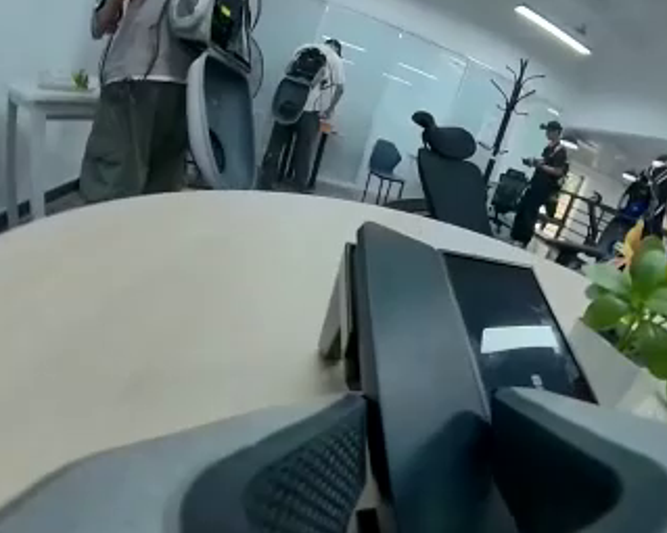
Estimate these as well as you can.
Q1. Work out how far the surface at column 655, row 34 is from the camera's viewpoint.
A: 3.46 meters
B: 2.17 meters
A1. B

Q2. Next: the surface at column 287, row 155 or the surface at column 496, row 201, which is closer to the camera?
A: the surface at column 496, row 201
B: the surface at column 287, row 155
A2. B

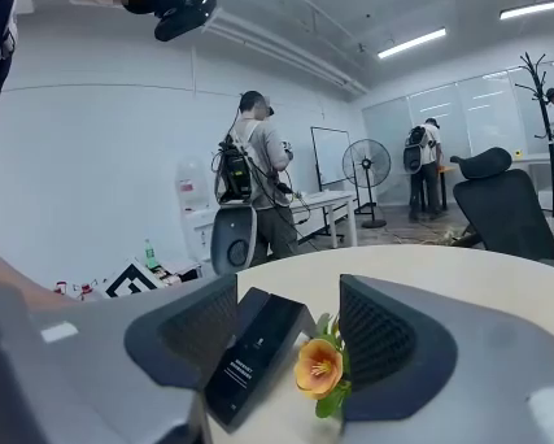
Q3. Work out how far the telephone at column 256, row 360 is from the camera's viewpoint.
A: 0.25 meters
B: 0.13 meters
A3. A

Q4. Next: the surface at column 301, row 8 or the surface at column 354, row 201, which is closer to the camera?
A: the surface at column 354, row 201
B: the surface at column 301, row 8
A4. B

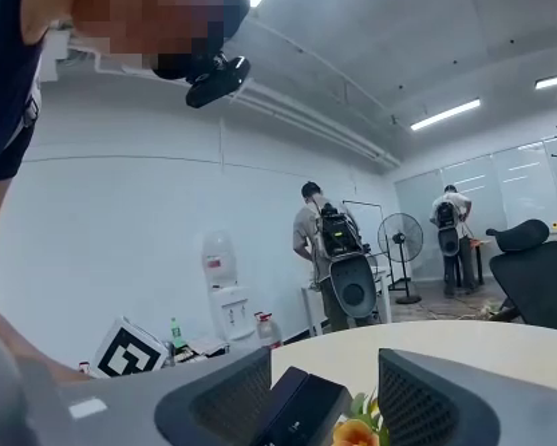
Q5. Work out how far the surface at column 225, row 117 is from the camera's viewpoint.
A: 1.28 meters
B: 2.39 meters
C: 0.68 meters
D: 4.46 meters
A5. B

Q6. Next: the surface at column 426, row 315 or the phone at column 287, row 433, which is closer to the camera?
A: the phone at column 287, row 433
B: the surface at column 426, row 315
A6. A

